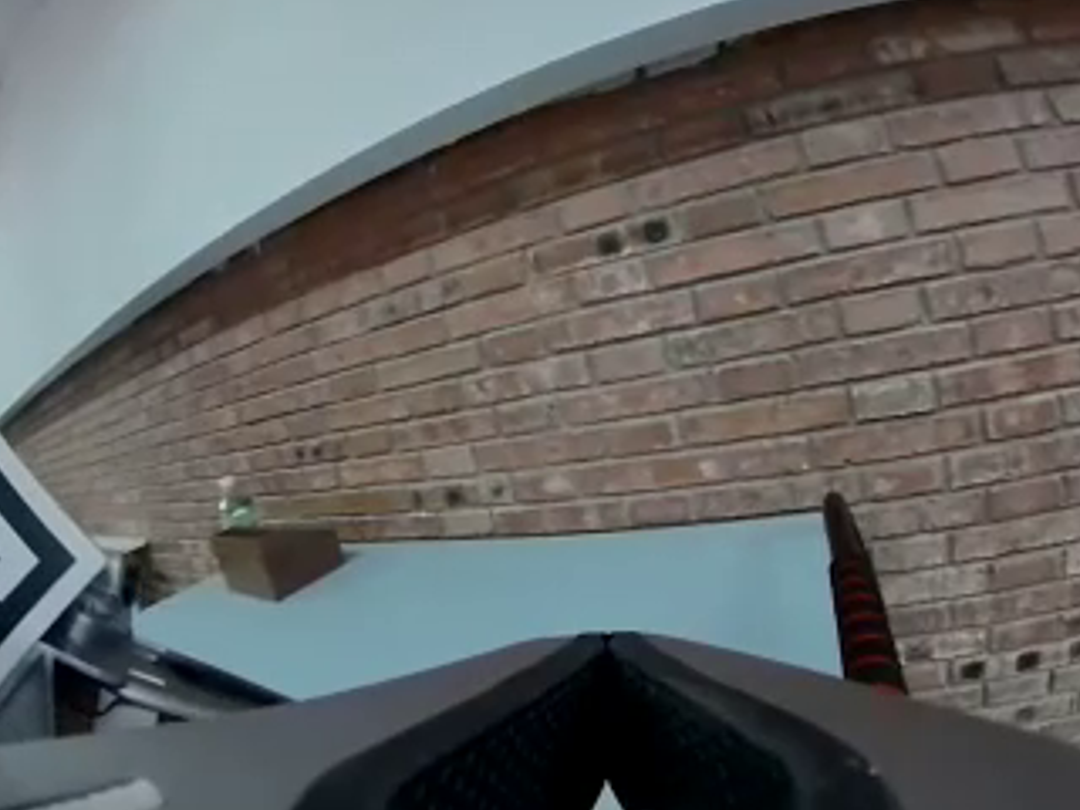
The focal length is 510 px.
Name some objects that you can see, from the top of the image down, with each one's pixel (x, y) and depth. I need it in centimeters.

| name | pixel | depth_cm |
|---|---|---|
| clear plastic bottle | [234, 511] | 85.1 |
| brown cardboard box | [264, 561] | 70.7 |

